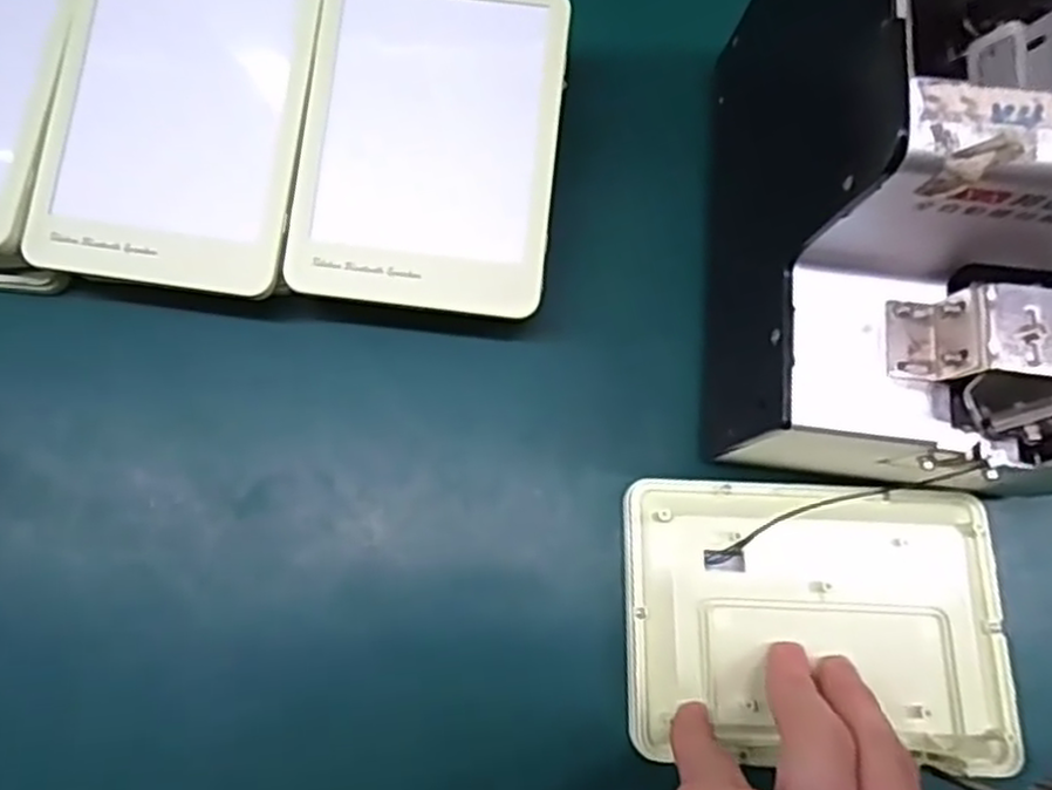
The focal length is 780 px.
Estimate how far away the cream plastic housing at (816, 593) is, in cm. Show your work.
Opposite edges: (624, 626), (1004, 626)
True size ≈ 13.9 cm
Size in pixels = 1004 − 624 = 380 px
Depth = focal length × true size ÷ size in pixels = 780 × 13.9 ÷ 380 = 28.5 cm
